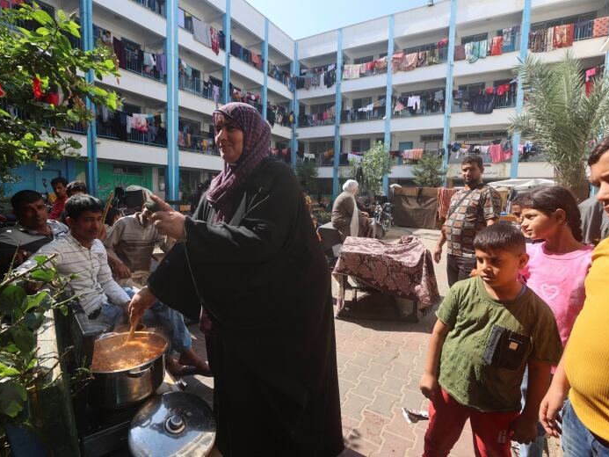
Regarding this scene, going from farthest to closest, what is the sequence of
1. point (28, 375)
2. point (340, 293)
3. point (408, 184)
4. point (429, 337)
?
point (408, 184), point (340, 293), point (429, 337), point (28, 375)

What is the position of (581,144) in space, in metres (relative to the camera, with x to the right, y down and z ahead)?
(6.13, -1.86, 7.79)

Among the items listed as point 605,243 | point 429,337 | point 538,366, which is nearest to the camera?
point 605,243

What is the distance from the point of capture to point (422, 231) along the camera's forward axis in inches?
653

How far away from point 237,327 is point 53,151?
1359mm

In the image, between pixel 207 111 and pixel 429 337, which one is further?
pixel 207 111

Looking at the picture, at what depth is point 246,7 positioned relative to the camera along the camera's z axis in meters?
22.0

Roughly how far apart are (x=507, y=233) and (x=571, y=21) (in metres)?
24.6

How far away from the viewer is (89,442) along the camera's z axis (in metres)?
1.85

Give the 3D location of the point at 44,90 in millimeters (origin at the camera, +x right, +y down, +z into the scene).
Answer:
(-1198, -637, 1597)

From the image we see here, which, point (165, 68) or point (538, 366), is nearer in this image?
point (538, 366)

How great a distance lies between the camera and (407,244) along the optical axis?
501 centimetres

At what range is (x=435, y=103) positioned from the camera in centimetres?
2238

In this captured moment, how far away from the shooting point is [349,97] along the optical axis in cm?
2686

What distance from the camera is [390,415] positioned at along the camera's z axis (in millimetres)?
2803

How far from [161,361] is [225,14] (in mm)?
22823

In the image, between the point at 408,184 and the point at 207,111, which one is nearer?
the point at 207,111

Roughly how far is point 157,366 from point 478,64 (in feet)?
77.7

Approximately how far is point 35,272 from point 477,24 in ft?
85.9

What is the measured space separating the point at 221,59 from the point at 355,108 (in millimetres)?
10722

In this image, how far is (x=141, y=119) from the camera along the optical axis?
15888mm

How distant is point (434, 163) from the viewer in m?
19.9

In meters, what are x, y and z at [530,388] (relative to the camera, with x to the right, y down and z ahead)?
(1.08, 0.76, 1.68)
